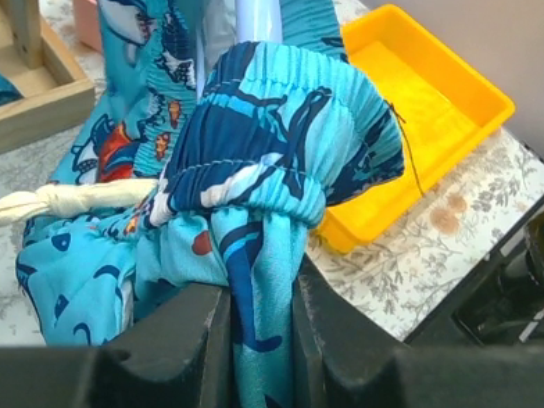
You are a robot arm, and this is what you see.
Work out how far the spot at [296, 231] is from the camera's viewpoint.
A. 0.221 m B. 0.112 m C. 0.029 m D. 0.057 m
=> B.
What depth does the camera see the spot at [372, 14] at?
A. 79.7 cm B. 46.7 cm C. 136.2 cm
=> A.
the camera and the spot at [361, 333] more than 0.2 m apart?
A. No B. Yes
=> A.
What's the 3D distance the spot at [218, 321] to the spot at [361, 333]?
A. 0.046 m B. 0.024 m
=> B.
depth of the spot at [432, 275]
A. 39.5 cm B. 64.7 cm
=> B.
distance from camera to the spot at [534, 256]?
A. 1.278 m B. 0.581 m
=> B.
